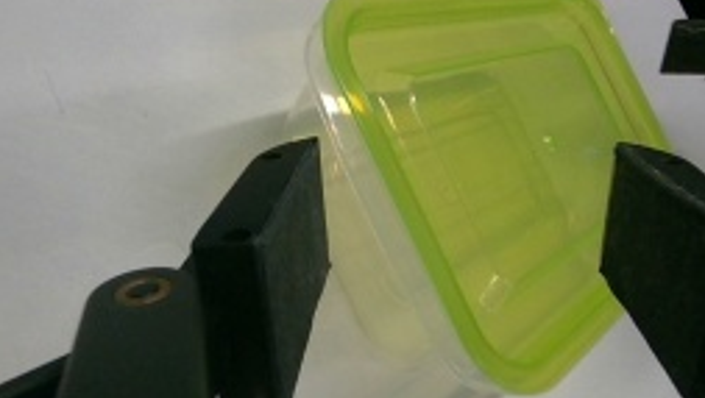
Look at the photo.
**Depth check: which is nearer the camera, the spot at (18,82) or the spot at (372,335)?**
Of the spot at (18,82) and the spot at (372,335), the camera is closer to the spot at (18,82).

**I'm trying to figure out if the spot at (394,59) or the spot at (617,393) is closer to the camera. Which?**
Of the spot at (617,393) and the spot at (394,59), the one nearer the lens is the spot at (394,59).

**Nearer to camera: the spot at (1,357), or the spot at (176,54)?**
Weighing the spot at (1,357) against the spot at (176,54) for camera distance, the nearer is the spot at (1,357).

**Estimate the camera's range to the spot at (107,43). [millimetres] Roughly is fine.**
In this image, the depth of the spot at (107,43) is roughly 163mm.

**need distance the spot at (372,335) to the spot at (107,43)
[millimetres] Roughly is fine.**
The spot at (372,335) and the spot at (107,43) sit about 106mm from each other.

